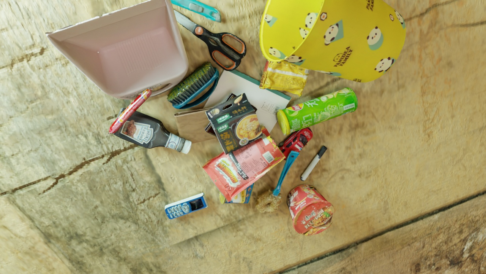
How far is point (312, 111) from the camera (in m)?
0.916
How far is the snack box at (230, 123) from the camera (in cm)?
89.4
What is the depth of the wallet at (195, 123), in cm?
92.0
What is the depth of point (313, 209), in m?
1.049
